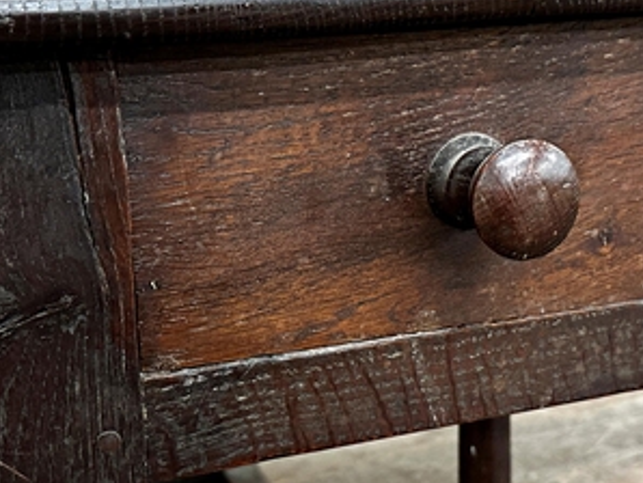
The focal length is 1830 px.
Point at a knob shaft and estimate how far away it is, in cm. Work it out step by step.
Position in the image: (505, 192)
Opposite edges: (430, 167), (575, 216)
Apparent span = sqrt((575 - 430)**2 + (216 - 167)**2) = 153 px
Actual span ~ 5.6 cm
Depth = focal length * actual span / apparent span = 1830 * 5.6 / 153 = 67.0 cm
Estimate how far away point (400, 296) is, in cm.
71.1
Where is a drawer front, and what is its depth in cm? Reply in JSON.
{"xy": [357, 156], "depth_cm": 68.9}
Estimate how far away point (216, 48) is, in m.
0.664
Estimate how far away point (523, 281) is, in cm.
72.9
